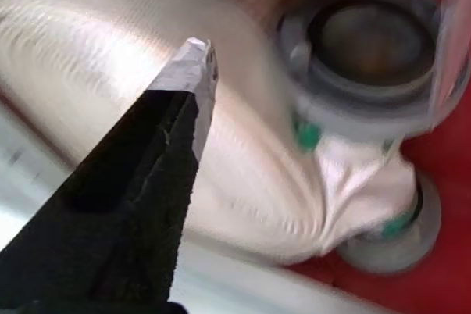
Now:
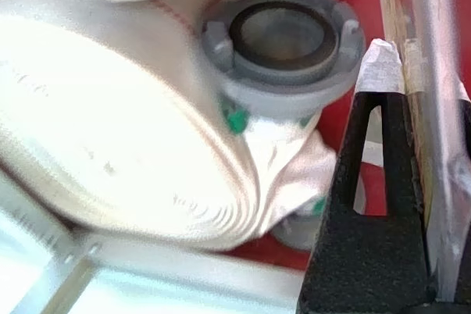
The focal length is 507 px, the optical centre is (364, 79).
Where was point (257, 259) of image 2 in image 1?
[314, 277]
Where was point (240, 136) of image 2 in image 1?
[311, 153]
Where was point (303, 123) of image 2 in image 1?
[385, 146]
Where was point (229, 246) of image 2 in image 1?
[286, 259]
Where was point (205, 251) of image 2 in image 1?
[260, 261]
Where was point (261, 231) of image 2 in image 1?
[323, 248]
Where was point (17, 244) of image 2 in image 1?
hidden
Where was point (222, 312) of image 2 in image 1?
out of view
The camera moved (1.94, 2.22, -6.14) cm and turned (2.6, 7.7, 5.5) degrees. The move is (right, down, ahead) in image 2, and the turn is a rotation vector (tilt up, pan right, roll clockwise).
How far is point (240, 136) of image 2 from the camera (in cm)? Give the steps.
Same point in image 1: (311, 153)
Lens distortion: small
With the camera's turn undone = (311, 153) rotated by (-2.6, -7.7, -5.5) degrees = (249, 187)
Disparity in y = 187 - 136 = 51 px
Pixels from centre = 187 - 79 = 108 px
Depth = (focal length * move down - pixels from centre * move ahead) / disparity = (507 * 2.22 - 108 * (-6.14)) / 51 = (1125.54 - (-663.12)) / 51 = 1788.66 / 51 = 35.1 cm
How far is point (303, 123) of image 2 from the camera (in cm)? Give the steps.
Same point in image 1: (385, 146)
Lens distortion: small
With the camera's turn undone = (385, 146) rotated by (-2.6, -7.7, -5.5) degrees = (324, 171)
Disparity in y = 171 - 123 = 48 px
Pixels from centre = 171 - 79 = 92 px
Depth = (focal length * move down - pixels from centre * move ahead) / disparity = (507 * 2.22 - 92 * (-6.14)) / 48 = (1125.54 - (-564.88)) / 48 = 1690.42 / 48 = 35.2 cm
